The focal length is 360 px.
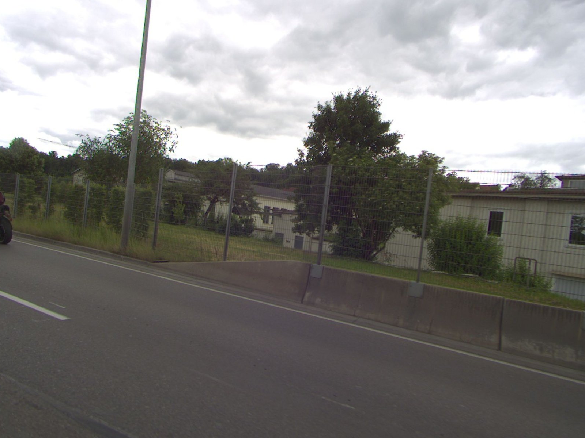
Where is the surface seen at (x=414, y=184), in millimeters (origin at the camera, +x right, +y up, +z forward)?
(4638, 1255, 14207)

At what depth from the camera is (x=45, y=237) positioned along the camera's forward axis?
11656 mm

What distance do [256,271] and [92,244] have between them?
5934 mm

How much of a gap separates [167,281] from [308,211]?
10275 mm

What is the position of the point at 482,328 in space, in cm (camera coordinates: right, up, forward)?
(318, -178, 623)

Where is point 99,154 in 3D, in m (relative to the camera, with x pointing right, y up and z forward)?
(-22.05, 7.04, 40.14)

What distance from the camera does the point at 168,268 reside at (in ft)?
29.9

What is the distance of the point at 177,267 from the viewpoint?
9.00 m

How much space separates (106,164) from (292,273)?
1530 inches

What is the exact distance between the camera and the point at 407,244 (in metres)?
24.8

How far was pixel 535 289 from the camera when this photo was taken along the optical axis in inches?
447

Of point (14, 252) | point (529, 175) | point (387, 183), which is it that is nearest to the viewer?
point (529, 175)

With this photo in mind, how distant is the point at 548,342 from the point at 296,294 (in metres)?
4.32

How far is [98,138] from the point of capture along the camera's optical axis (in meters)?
39.8

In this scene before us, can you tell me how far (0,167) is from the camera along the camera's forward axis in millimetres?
55952

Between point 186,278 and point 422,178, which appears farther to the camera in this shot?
point 422,178

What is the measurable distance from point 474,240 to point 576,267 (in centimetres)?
979

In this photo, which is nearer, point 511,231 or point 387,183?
point 387,183

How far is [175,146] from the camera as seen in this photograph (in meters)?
46.5

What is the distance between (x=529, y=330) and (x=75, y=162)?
4534 cm

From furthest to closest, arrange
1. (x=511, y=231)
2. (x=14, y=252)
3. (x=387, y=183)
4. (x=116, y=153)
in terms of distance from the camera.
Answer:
(x=116, y=153), (x=511, y=231), (x=387, y=183), (x=14, y=252)

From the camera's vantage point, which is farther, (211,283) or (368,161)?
(368,161)

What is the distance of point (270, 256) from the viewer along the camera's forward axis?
12478mm
